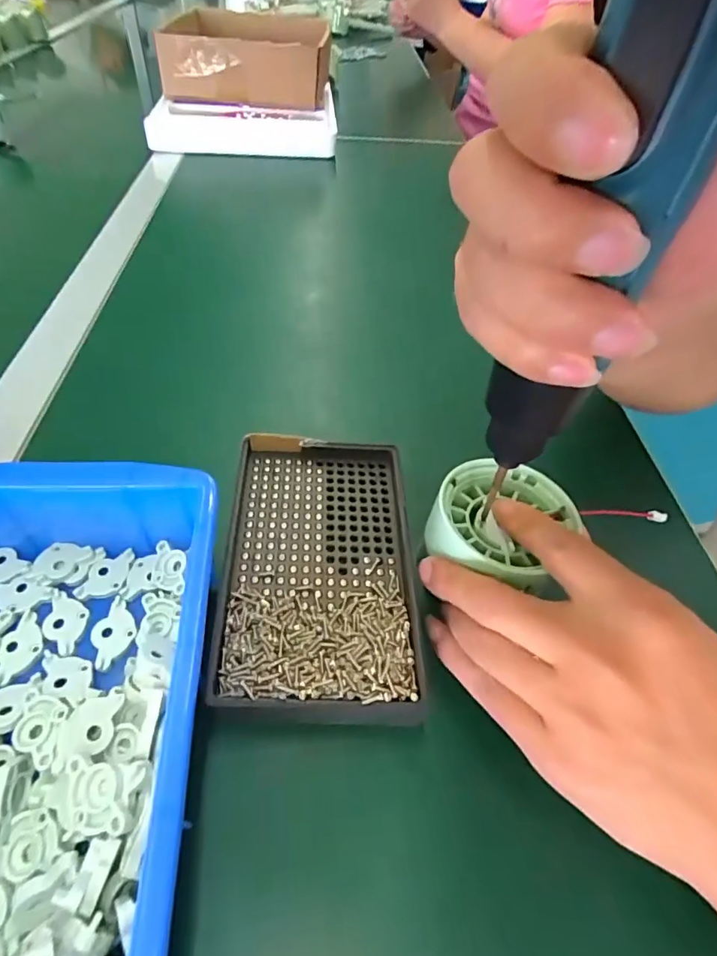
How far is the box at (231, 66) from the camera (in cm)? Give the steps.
Edges: (156, 52), (329, 65)
Actual size ≈ 25.3 cm
Size in the image = √((329 - 156)² + (65 - 52)²) = 173 px
Focal length ≈ 480 px
Depth = focal length · actual size / size in the image = 480 · 25.3 / 173 = 70.2 cm
